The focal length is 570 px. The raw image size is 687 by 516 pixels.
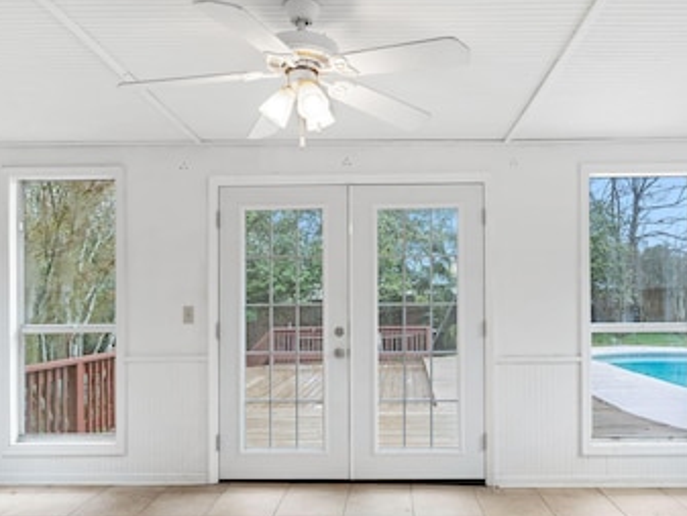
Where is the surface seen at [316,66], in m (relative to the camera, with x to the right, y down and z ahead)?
(-0.09, -0.74, 2.38)

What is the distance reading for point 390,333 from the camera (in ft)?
13.3

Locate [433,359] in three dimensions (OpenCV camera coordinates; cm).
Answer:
(65, 74, 400)

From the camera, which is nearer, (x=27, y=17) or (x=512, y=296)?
(x=27, y=17)

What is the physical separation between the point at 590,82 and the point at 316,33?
160cm

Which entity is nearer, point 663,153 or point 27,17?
point 27,17

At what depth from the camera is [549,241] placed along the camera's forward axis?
13.1 ft

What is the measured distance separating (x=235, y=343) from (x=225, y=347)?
8 centimetres

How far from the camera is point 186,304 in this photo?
4157 mm

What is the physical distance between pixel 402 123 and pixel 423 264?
1525 mm

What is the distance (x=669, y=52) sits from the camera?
8.99 feet

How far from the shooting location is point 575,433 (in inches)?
151

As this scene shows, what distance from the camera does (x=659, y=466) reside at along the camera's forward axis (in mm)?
3731

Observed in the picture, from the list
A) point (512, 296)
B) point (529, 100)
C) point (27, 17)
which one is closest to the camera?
point (27, 17)

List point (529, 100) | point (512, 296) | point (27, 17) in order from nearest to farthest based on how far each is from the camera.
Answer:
point (27, 17) → point (529, 100) → point (512, 296)

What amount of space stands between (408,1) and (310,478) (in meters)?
3.07

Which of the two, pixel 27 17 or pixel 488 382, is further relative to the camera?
pixel 488 382

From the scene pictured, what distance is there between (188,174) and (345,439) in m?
2.19

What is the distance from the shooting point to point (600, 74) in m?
3.00

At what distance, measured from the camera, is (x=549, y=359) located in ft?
12.8

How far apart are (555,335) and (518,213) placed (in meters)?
0.90

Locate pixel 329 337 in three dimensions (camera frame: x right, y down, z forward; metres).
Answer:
(-0.09, 0.58, 4.05)

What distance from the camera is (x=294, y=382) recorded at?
4.06 m
